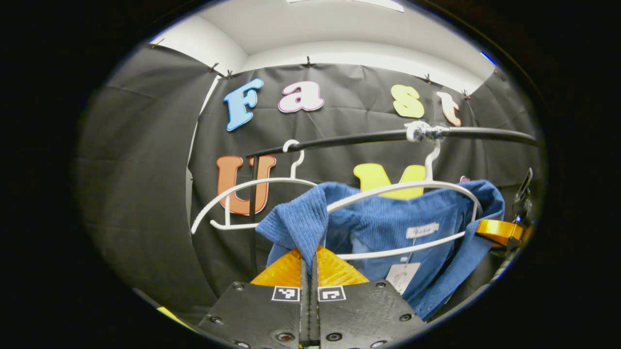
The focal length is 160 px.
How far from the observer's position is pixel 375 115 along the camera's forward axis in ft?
1.949

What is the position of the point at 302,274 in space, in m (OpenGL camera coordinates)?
(-0.005, -0.075, -0.085)

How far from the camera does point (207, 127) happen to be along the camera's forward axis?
2.196 feet

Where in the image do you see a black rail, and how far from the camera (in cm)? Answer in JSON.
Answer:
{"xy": [368, 138], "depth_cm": 20.3}

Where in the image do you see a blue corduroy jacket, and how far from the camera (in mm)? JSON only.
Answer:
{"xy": [388, 228], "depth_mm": 160}

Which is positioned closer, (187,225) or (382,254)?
(382,254)

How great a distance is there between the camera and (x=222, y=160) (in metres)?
0.647

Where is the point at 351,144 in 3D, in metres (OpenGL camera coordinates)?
(0.064, 0.057, -0.226)

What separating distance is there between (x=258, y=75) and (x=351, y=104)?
1.941 ft

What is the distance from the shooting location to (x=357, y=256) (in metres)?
0.151

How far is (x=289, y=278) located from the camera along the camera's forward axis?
81 mm

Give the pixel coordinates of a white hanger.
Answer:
(412,186)

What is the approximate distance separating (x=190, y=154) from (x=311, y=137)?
658 millimetres

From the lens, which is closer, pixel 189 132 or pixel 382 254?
pixel 382 254

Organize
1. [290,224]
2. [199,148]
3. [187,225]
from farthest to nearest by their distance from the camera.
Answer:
[199,148], [187,225], [290,224]

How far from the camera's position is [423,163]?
0.506m

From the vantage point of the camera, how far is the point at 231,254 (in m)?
0.593

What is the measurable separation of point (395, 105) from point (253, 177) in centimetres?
70.1

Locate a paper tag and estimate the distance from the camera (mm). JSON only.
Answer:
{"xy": [401, 277], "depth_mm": 138}

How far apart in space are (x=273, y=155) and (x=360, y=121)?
1.324 feet

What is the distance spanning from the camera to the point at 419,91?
22.13 inches
